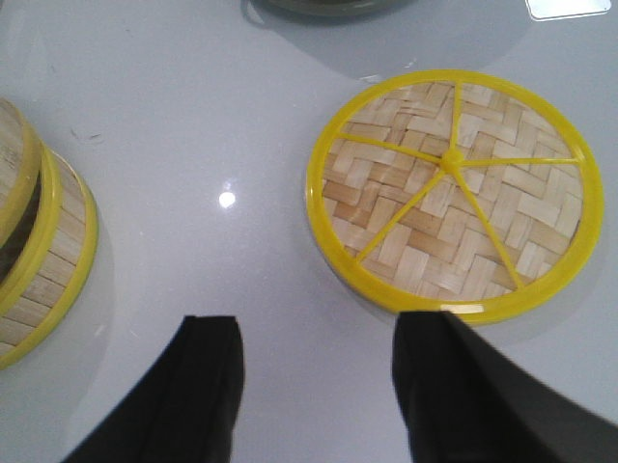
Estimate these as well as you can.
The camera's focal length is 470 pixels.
Operator: Estimate the distance that separates the spot at pixel (x=319, y=195) and the spot at pixel (x=586, y=189). Give it in centimeters. Leave out the unit.
Robot: 19.8
Operator: What distance separates the spot at pixel (x=468, y=19) from the camera in centimeters? Leave out the unit.
Robot: 46.4
Operator: For this image, is the camera closer to the spot at pixel (x=600, y=426) or not, when compared with the spot at pixel (x=319, y=195)?
Robot: Yes.
